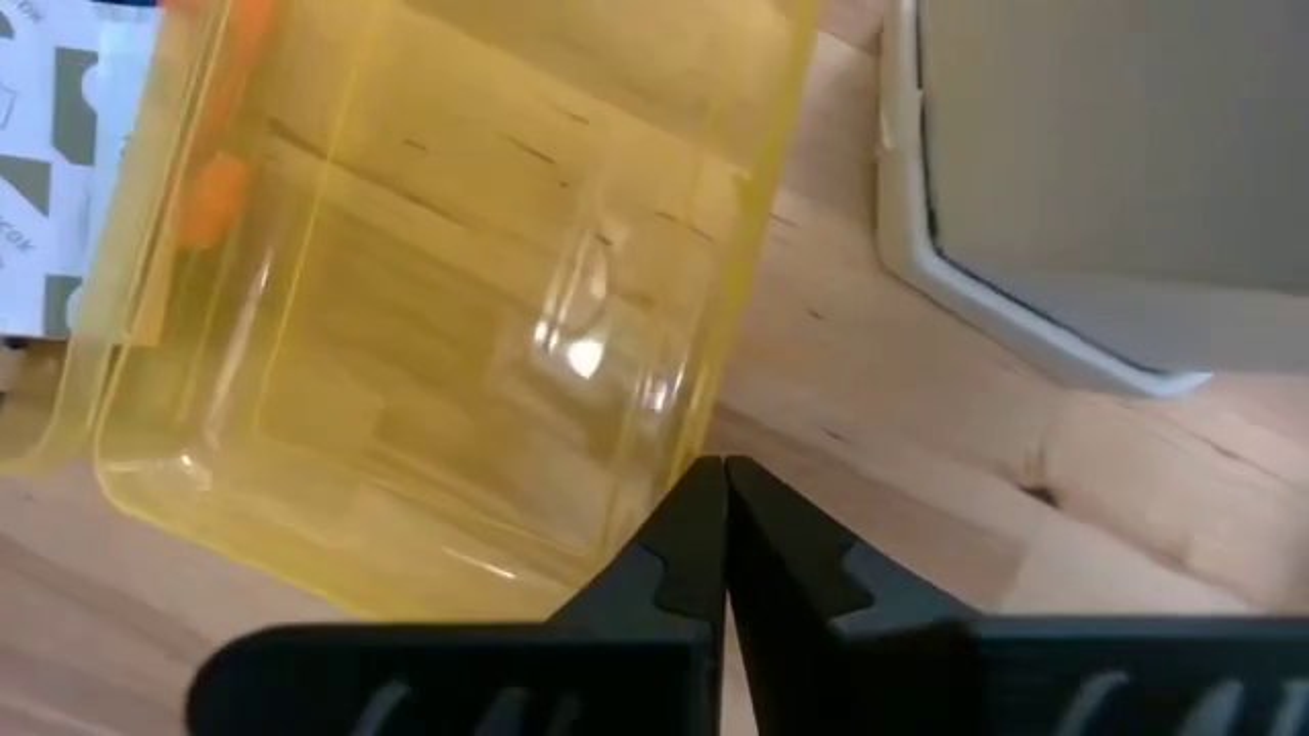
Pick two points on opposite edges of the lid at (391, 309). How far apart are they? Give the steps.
Actual size ≈ 15.6 cm
Edge pixels: (138, 309), (737, 309)
Size in the image = 737 - 138 = 599 px
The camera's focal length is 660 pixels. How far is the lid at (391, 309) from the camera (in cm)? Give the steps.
Distance from the camera = focal length * actual size / size in the image = 660 * 15.6 / 599 = 17.2 cm
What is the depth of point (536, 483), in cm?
18.2
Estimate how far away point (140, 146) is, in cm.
16.2
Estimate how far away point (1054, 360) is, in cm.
17.6
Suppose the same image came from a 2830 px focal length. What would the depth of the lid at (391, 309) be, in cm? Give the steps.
Distance from the camera = focal length * actual size / size in the image = 2830 * 15.6 / 599 = 73.7 cm
